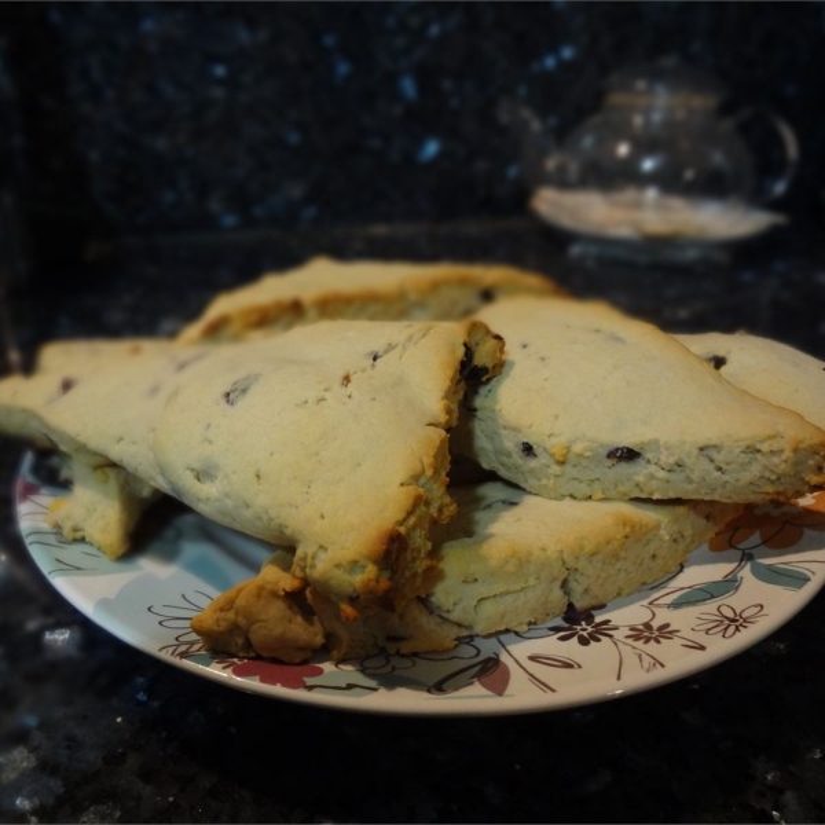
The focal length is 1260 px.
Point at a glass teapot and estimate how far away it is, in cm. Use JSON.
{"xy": [653, 162], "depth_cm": 86.0}
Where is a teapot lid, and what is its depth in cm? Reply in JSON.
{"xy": [664, 83], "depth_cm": 85.4}
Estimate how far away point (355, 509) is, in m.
0.456
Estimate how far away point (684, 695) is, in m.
0.472
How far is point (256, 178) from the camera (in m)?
0.902
